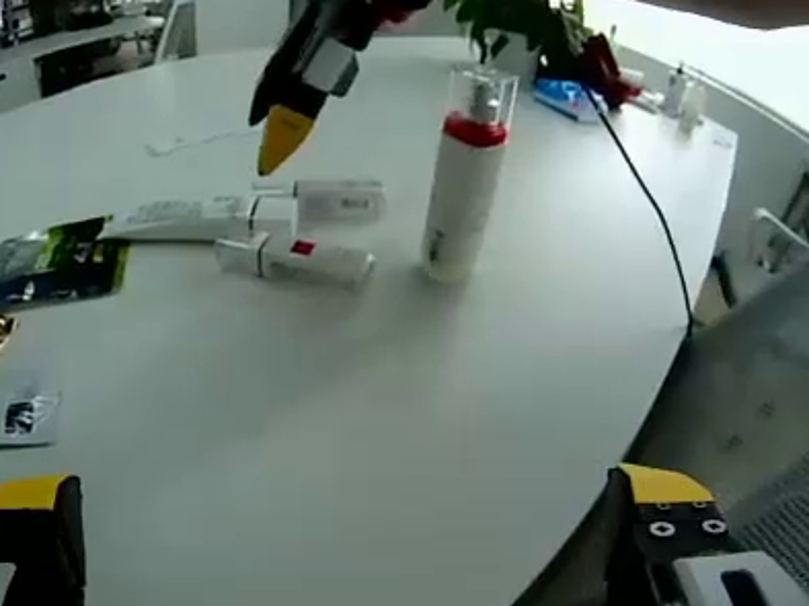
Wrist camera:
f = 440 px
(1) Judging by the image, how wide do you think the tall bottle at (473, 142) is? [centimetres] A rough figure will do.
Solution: The width across the tall bottle at (473, 142) works out to 4 cm.
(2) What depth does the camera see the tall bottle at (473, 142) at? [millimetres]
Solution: The tall bottle at (473, 142) appears at a camera distance of 266 mm.
